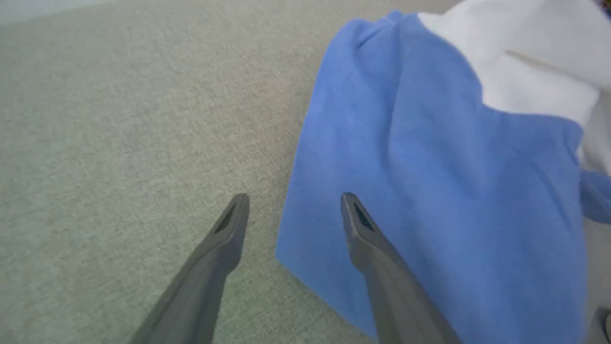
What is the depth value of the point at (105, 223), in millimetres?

around 111 mm

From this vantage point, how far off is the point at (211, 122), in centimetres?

around 15.1 cm

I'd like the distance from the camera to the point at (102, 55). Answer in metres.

around 0.168 m

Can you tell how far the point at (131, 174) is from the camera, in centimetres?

around 12.5 cm

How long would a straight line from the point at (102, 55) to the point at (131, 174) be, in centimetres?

around 11.1 cm

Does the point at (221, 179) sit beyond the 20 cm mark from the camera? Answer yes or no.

no

